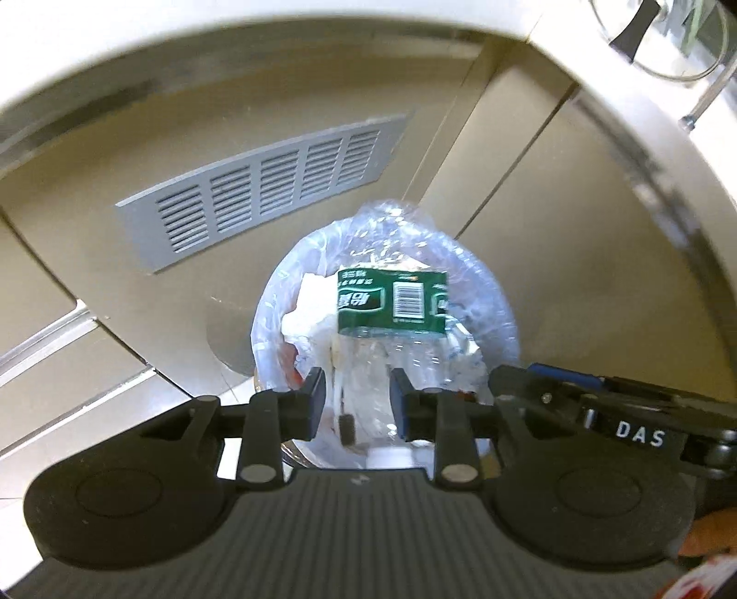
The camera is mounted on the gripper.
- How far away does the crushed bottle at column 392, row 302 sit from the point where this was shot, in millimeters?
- 273 mm
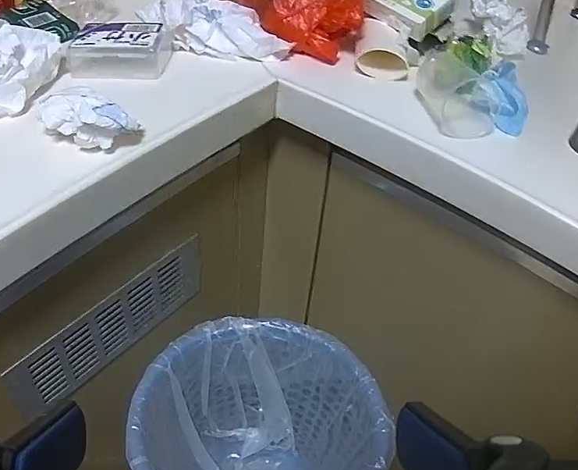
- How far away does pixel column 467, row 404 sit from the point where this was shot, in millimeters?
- 575 mm
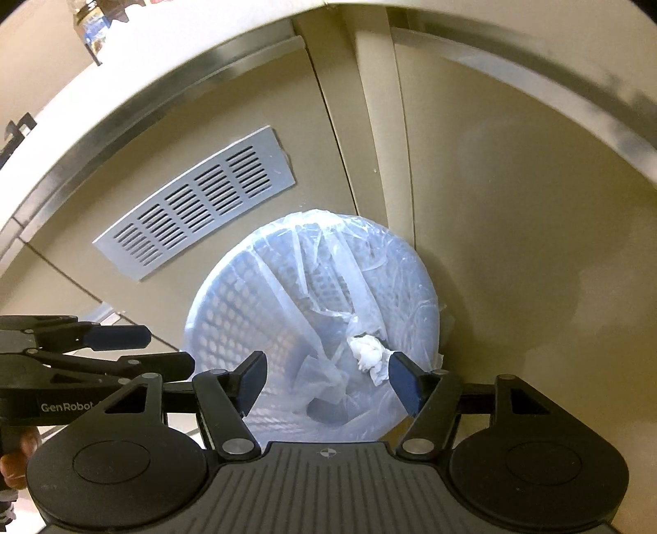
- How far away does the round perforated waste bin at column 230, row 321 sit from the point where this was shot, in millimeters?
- 345 mm
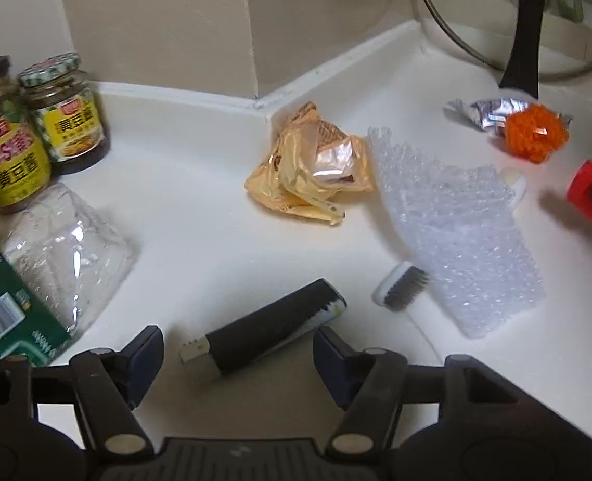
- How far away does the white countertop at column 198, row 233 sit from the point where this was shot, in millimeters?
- 239 mm
